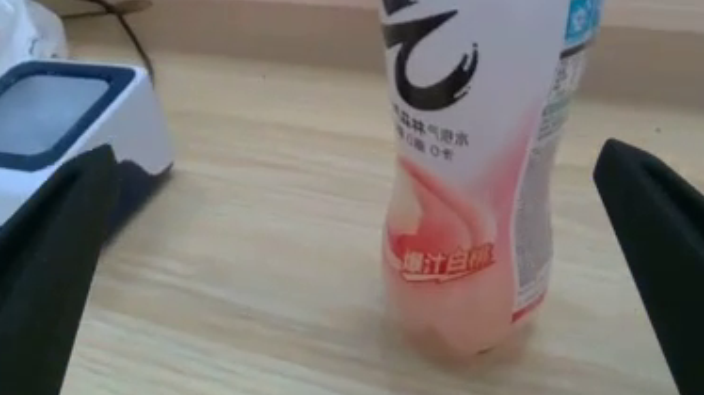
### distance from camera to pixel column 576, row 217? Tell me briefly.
Pixel column 576, row 217 sits 32.4 cm from the camera.

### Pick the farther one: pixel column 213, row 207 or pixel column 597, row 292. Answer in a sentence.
In terms of distance to the camera, between pixel column 213, row 207 and pixel column 597, row 292 the larger belongs to pixel column 213, row 207.

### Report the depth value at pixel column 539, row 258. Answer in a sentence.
In camera coordinates, pixel column 539, row 258 has a depth of 23.3 cm.

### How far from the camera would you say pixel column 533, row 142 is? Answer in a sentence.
From the lens, pixel column 533, row 142 is about 19.4 cm away.

